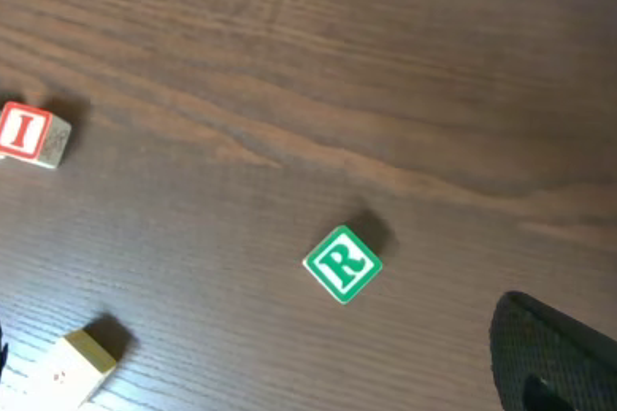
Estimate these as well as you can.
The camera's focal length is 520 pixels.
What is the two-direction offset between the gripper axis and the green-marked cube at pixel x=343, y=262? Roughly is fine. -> Shift 2 inches right and 4 inches down.
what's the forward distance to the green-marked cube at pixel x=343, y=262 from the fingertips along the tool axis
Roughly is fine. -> Close to 6 inches.
